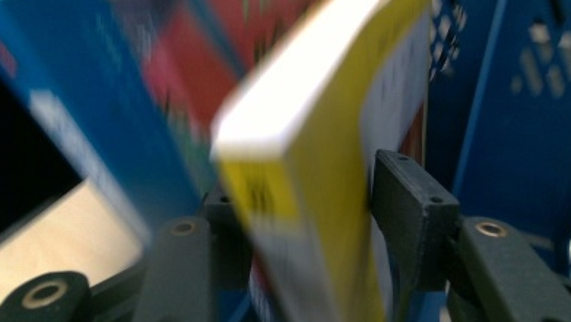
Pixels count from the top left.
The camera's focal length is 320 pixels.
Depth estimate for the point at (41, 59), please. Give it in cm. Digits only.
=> 10.8
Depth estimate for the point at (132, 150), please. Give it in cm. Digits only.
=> 14.1
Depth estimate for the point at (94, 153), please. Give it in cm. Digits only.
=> 13.3
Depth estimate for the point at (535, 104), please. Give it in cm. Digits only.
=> 20.9
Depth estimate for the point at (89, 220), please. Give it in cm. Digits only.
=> 36.4
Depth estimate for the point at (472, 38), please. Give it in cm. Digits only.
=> 20.0
